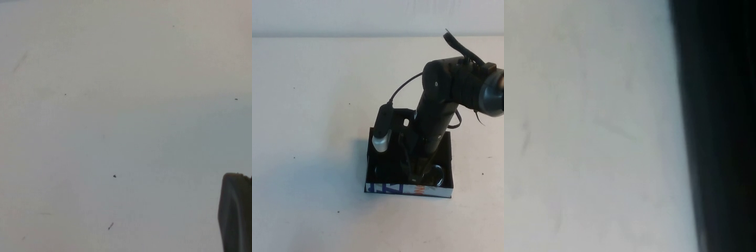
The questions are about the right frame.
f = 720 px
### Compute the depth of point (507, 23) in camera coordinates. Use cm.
That's 13.9 cm.

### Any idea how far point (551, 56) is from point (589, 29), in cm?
They're about 0.9 cm apart.

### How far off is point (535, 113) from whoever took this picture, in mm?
Depth: 142 mm.

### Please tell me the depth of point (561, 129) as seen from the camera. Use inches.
5.6 in.

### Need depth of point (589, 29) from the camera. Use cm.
Point (589, 29) sits about 13.7 cm away.

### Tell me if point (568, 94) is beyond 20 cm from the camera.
Nope.

